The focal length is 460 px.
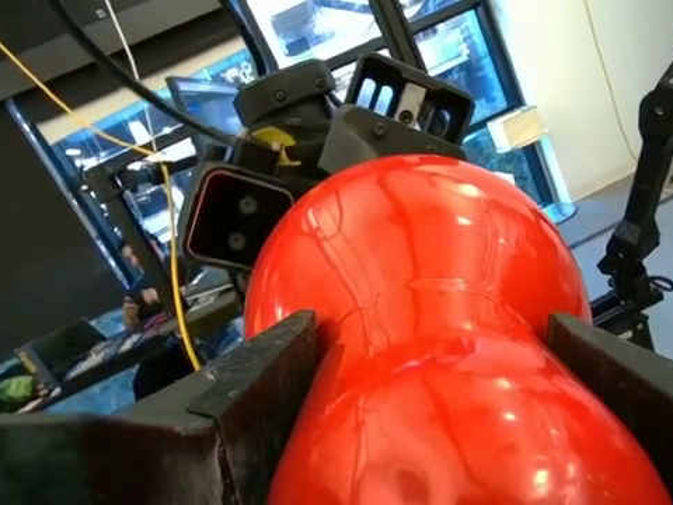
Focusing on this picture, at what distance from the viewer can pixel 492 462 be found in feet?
0.195

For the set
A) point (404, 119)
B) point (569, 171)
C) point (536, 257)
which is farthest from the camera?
point (569, 171)

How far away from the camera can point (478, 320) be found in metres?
0.092

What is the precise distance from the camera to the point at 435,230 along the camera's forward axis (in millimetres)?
109

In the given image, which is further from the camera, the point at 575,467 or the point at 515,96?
the point at 515,96

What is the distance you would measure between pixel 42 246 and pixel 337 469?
2.947 meters

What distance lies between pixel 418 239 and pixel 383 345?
3.0 centimetres

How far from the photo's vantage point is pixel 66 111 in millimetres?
2533

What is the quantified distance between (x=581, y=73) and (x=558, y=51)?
0.164m

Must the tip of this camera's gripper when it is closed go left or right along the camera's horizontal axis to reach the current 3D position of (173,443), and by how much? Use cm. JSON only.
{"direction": "left", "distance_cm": 4.0}

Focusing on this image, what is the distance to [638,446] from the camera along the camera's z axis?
63 millimetres

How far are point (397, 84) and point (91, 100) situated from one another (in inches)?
109.64

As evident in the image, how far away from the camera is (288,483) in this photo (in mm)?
70

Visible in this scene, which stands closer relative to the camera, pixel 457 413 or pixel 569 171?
pixel 457 413

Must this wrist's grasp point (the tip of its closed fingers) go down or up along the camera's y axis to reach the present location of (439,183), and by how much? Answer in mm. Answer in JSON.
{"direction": "up", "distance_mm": 38}

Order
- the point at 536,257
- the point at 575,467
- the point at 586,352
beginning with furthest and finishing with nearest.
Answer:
the point at 536,257
the point at 586,352
the point at 575,467

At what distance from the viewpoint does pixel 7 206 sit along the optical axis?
2523mm

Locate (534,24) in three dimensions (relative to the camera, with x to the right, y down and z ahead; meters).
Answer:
(0.974, -1.120, 2.136)

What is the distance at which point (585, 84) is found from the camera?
219.2 cm

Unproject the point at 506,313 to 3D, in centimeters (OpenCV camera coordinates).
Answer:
(3.8, 1.4, 9.8)

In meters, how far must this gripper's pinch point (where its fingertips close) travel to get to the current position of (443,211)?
0.031

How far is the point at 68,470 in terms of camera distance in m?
0.039

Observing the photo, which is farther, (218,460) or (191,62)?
(191,62)

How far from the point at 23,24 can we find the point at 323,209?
291.5 centimetres

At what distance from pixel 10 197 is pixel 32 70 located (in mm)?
650

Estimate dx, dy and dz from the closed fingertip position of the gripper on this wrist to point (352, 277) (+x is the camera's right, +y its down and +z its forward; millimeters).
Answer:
(-18, -14, 2)

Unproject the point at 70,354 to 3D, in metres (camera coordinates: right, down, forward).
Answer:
(-1.263, 0.488, 2.301)
